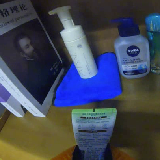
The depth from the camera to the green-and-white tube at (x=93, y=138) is 5 inches.
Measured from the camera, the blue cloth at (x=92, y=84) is 10 inches away.
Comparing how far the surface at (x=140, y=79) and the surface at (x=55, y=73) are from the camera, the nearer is the surface at (x=140, y=79).
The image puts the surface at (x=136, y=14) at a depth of 9 inches.
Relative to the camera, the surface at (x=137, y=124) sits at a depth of 7 inches.
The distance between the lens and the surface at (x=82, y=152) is 4 inches.
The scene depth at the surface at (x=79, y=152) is 4 inches.
